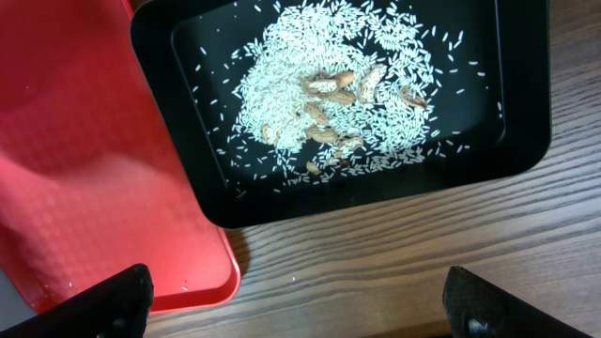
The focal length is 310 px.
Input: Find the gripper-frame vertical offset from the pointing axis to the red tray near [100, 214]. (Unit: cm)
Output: 11 down
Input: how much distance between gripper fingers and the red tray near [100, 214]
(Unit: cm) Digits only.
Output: 32
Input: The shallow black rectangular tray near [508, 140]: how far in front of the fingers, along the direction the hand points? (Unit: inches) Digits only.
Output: 6
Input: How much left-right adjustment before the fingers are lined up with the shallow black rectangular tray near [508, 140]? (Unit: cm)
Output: 17 right
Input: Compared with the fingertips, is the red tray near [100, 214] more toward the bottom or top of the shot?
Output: top
